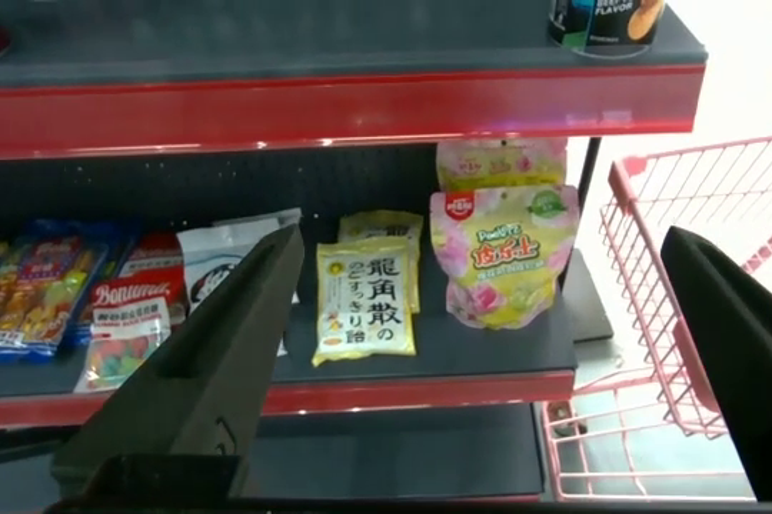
(1) Guess how far the yellow-labelled bag at <365, 309> is from the lens.
Solution: approximately 0.640 m
(2) Give me the width of the yellow-labelled bag at <365, 309>, please.
Solution: approximately 0.123 m
(3) Camera-to-dark can at <599, 27> range?
Solution: approximately 0.261 m
